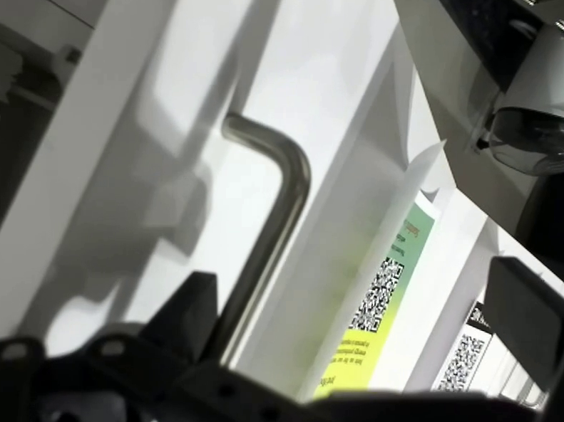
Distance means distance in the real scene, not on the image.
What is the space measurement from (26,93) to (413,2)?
745 millimetres

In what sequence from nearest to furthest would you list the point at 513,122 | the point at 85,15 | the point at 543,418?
the point at 543,418 < the point at 85,15 < the point at 513,122

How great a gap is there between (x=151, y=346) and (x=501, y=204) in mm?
1389

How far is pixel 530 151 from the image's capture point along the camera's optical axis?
105.6cm

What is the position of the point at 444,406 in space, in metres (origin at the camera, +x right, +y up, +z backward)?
(0.029, -0.035, -0.096)

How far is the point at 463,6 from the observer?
969 millimetres

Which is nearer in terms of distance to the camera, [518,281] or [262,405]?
[262,405]

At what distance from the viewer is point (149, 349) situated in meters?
0.106

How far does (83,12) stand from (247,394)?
188mm

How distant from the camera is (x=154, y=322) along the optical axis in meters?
0.114

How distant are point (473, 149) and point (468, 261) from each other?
2.303 ft

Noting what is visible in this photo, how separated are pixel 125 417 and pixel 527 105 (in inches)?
40.76

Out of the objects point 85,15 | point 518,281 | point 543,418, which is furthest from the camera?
point 85,15

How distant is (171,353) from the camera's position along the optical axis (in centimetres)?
10.5

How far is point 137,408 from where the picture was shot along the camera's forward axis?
0.105m

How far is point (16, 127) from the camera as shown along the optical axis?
1.169 feet

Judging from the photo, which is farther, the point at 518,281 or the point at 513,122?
the point at 513,122

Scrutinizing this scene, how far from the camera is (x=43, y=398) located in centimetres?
9.1

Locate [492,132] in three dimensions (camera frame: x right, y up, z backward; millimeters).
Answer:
(419, 157, -1084)

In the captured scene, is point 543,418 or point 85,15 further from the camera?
point 85,15

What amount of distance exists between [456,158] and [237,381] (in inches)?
44.15

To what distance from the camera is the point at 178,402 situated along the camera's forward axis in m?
0.094

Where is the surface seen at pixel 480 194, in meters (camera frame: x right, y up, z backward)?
(0.465, 0.038, -1.269)
